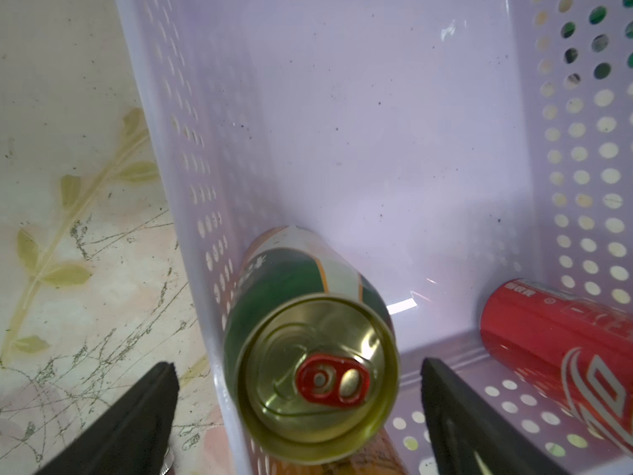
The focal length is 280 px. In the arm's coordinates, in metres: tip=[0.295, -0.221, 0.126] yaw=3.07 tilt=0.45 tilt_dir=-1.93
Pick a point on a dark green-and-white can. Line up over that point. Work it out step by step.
Dark green-and-white can: pixel (315, 364)
Spot straight below the gripper: (298, 377)
Offset right in the picture ≈ 0.005 m
Offset up in the picture ≈ 0.006 m
Picture right, in the arm's axes = (cos(yaw), sin(yaw)) = (cos(3.07), sin(3.07)) = (-0.997, 0.072)
Picture up, in the arm's axes = (-sin(yaw), cos(yaw)) = (-0.072, -0.997)
Move = offset right * picture right + offset up * picture up = 0.005 * (-0.997, 0.072) + 0.006 * (-0.072, -0.997) = (-0.005, -0.006) m
Goal = tip + move = (0.295, -0.221) + (-0.005, -0.006) = (0.290, -0.227) m
Length of the move = sqrt((-0.005)^2 + (-0.006)^2) = 0.008 m
Already lined up (within 0.02 m)? 0.008 < 0.02, so yes
